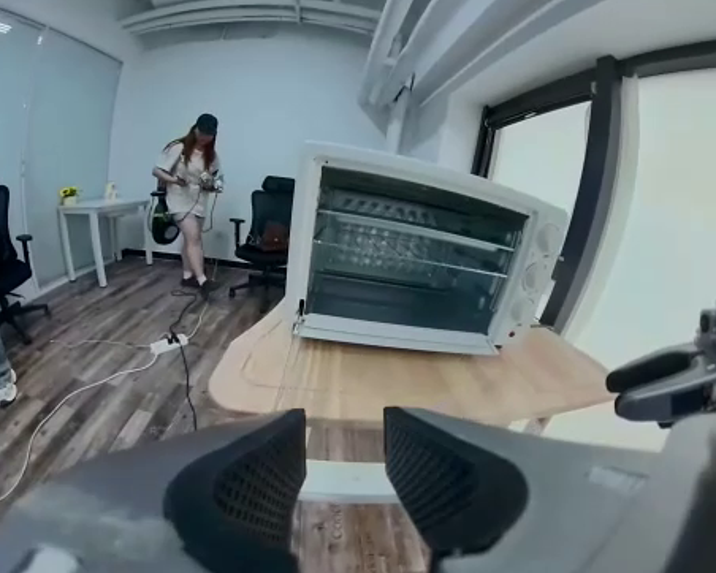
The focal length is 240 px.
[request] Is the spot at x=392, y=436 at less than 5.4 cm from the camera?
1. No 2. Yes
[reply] 1.
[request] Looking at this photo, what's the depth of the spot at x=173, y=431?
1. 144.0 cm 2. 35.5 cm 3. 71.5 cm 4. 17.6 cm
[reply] 3.
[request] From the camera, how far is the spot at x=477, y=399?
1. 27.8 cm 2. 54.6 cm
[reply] 1.
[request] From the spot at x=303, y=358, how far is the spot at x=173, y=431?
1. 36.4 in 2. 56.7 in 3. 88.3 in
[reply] 1.
